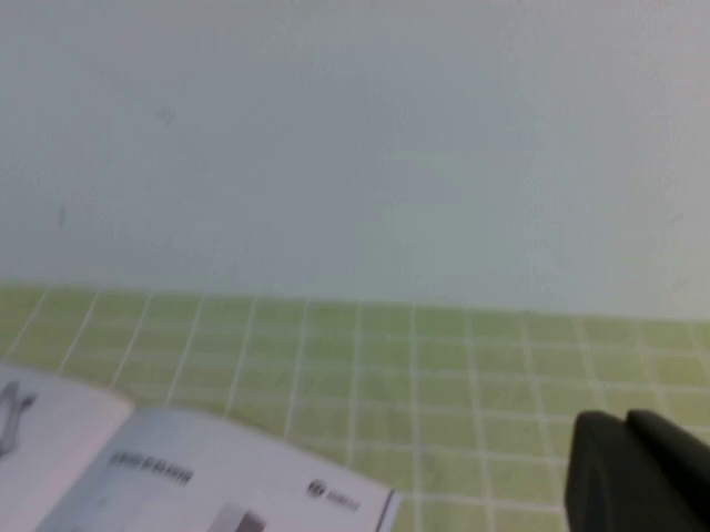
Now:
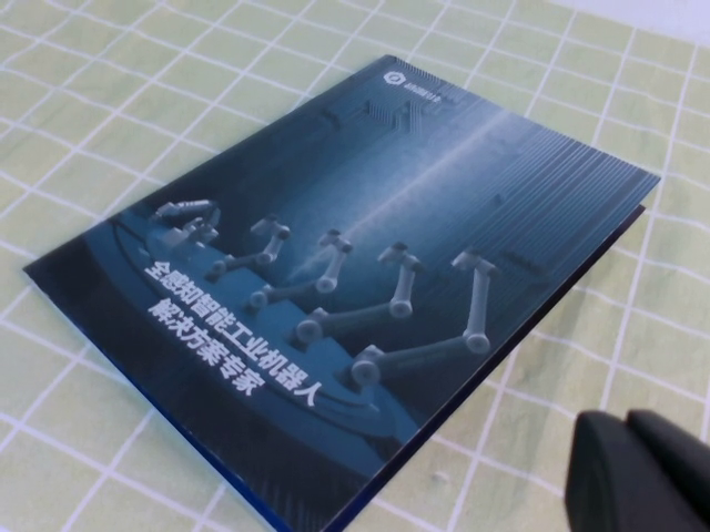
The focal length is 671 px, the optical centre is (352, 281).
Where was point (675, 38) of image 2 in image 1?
[390, 305]
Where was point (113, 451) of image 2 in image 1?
out of view
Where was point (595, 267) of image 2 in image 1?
out of view
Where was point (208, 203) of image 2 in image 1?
out of view
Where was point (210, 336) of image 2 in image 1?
out of view
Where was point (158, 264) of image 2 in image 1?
out of view
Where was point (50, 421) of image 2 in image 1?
out of view
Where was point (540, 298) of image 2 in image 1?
out of view
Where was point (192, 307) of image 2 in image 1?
out of view
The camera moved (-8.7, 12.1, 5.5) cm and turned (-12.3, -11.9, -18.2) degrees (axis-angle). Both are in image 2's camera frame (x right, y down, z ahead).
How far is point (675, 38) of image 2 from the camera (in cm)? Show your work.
Same point in image 1: (390, 305)
Lens distortion: small
With the camera's turn undone = (390, 305) rotated by (12.3, 11.9, 18.2) degrees = (547, 194)
Shift in y = 194 - 38 = 156 px
Pixels from centre = 194 - 281 = -87 px
Depth = (focal length * move down - pixels from centre * move ahead) / shift = (671 * 12.1 - (-87) * 5.5) / 156 = (8119.1 - (-478.5)) / 156 = 8597.6 / 156 = 55.1 cm
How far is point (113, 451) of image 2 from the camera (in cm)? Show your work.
Same point in image 1: out of view, so can't triangulate
Estimated depth: about 30.3 cm
